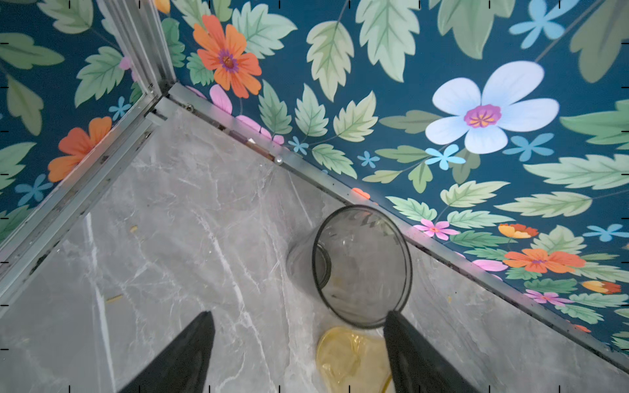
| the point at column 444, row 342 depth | 31.9 cm |
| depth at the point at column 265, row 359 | 25.1 cm |
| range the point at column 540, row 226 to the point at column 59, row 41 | 55.9 cm |
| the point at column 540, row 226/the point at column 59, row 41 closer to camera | the point at column 59, row 41 |
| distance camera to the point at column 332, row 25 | 18.4 cm |
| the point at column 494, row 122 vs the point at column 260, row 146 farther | the point at column 260, row 146 |
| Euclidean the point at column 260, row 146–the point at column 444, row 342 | 38.3 cm |
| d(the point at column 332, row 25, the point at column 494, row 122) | 16.3 cm |
